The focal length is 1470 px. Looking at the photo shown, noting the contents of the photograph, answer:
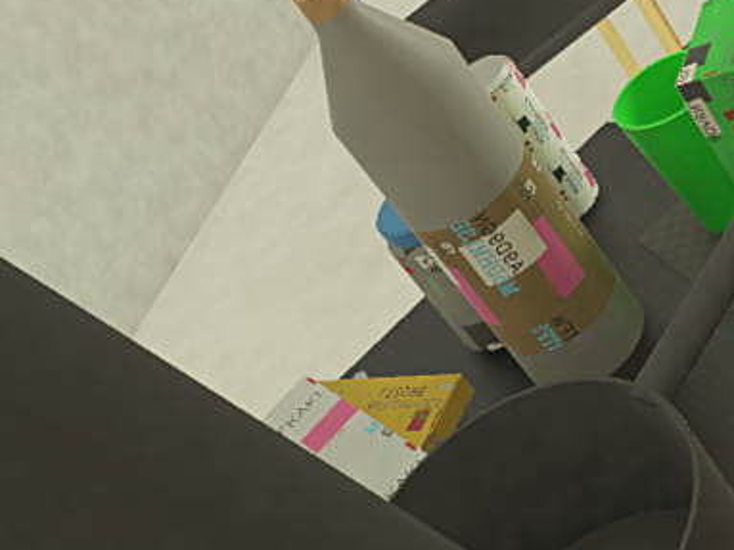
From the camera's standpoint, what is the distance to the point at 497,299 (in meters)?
0.91

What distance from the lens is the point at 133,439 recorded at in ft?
1.18

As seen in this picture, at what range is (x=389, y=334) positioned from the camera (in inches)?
44.54

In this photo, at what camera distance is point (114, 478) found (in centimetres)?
35.3

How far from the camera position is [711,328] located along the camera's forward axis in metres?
0.74

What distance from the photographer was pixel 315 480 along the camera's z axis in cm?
40.2
